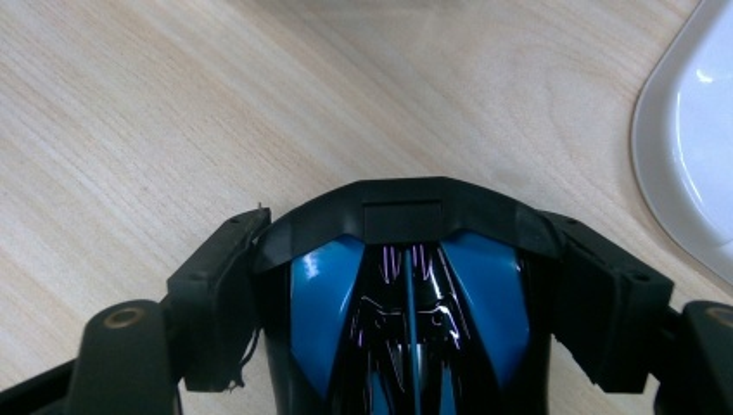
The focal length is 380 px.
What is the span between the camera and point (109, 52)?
4.72 inches

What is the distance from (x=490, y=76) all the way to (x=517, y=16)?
23mm

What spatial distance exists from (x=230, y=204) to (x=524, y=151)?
3.64 inches

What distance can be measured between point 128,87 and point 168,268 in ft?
0.195

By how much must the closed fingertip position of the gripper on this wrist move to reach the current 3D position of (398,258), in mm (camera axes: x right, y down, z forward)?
(-3, 1, -41)

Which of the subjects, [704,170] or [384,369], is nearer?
[384,369]

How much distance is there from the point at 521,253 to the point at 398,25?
0.280 ft

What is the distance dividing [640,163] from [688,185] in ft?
0.053

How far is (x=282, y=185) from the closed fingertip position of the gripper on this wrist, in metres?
0.038

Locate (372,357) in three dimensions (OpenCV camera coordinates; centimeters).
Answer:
(0.1, 2.8, 7.1)

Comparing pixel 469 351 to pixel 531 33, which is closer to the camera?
pixel 469 351

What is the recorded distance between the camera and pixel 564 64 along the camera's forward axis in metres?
0.119

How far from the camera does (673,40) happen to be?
120mm

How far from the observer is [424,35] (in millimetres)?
120

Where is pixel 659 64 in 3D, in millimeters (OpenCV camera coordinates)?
(94, -46, 119)

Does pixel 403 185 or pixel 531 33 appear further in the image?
pixel 531 33

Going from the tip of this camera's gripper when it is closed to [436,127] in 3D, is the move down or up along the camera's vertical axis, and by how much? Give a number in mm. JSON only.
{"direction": "up", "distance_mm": 34}

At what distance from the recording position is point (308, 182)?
11.6 cm

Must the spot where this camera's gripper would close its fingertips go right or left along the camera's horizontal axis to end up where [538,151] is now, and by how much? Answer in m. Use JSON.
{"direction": "right", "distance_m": 0.045}

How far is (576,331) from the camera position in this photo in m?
0.074

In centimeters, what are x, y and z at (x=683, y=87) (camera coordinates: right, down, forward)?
(10.1, -3.9, 11.8)

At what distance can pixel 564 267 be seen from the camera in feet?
0.250

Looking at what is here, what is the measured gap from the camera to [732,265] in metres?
0.113

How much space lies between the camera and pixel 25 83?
119 millimetres

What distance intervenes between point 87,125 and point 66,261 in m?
0.043
